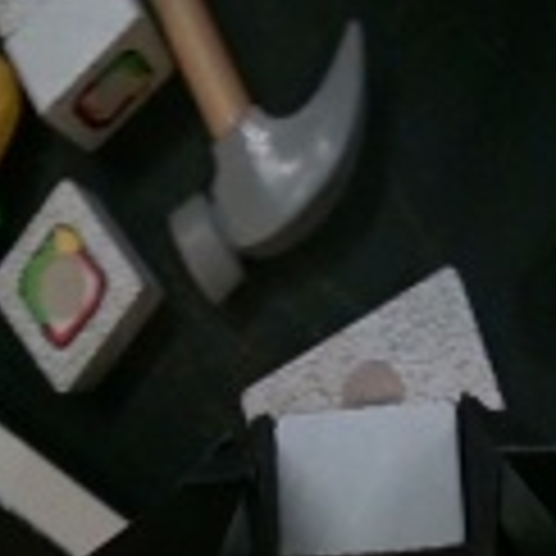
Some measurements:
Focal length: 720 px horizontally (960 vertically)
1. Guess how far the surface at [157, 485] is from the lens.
232 mm
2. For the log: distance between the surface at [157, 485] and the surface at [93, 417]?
28 mm
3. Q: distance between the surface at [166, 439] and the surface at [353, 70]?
105 mm
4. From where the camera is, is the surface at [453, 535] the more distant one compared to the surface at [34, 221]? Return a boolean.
False
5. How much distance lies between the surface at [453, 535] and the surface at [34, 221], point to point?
155 mm
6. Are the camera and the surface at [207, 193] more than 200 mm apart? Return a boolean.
True
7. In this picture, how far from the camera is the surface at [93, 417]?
239 mm
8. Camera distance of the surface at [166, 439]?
233 mm
